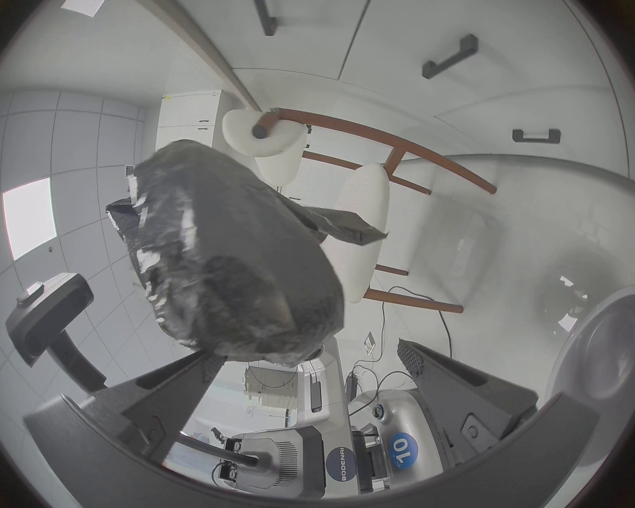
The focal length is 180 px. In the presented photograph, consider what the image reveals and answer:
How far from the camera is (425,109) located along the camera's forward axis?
0.942ft

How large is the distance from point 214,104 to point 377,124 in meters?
1.766

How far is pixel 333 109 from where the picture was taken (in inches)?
16.75

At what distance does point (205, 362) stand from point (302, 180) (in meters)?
1.492

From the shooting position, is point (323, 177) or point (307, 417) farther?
point (323, 177)

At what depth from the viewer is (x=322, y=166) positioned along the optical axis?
1373 millimetres

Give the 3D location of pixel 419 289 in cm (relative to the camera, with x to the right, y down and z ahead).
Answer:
(46.0, 15.7, 74.8)

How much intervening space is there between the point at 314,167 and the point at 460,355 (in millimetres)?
1463

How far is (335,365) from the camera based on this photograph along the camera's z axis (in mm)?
470

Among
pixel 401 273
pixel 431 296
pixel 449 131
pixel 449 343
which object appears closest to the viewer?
pixel 449 131

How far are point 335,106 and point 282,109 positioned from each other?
170mm

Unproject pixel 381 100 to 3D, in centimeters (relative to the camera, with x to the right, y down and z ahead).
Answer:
(14.3, -33.6, 31.3)

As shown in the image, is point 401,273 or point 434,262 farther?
point 401,273

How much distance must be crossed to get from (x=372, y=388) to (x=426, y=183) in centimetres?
115.7

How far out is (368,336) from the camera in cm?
110.1

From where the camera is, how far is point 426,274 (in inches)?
28.27

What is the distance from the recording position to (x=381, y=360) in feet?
2.955

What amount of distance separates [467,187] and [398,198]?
51.9 centimetres

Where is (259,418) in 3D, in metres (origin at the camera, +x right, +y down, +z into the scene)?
(-1.393, 4.025, 3.333)

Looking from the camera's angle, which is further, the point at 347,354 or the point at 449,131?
the point at 347,354

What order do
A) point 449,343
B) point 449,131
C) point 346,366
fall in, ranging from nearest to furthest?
point 449,131 < point 449,343 < point 346,366

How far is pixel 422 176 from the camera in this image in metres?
0.829

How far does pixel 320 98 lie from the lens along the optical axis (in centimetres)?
37.3
